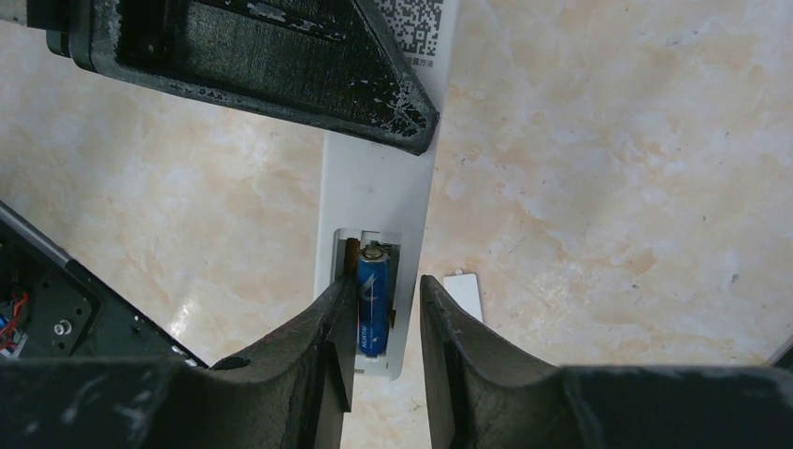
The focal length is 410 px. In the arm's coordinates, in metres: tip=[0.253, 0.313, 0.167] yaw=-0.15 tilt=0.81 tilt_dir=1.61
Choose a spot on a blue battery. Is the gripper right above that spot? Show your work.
Blue battery: at (372, 259)
Going straight down, the gripper lands at: (385, 282)
Error right in the picture ~ -0.001 m
Error up in the picture ~ 0.010 m
Picture right, in the arm's axes = (cos(yaw), sin(yaw)) = (cos(-0.15), sin(-0.15)) = (0.989, -0.149)
Picture up, in the arm's axes = (-sin(yaw), cos(yaw)) = (0.149, 0.989)
Move = error right * picture right + error up * picture up = -0.001 * (0.989, -0.149) + 0.010 * (0.149, 0.989) = (0.001, 0.010) m
Target = tip + move = (0.253, 0.313) + (0.001, 0.010) = (0.254, 0.323) m
Length of the move = sqrt(0.001**2 + 0.010**2) = 0.010 m
Lined up (within 0.02 m)? 0.010 < 0.02, so yes
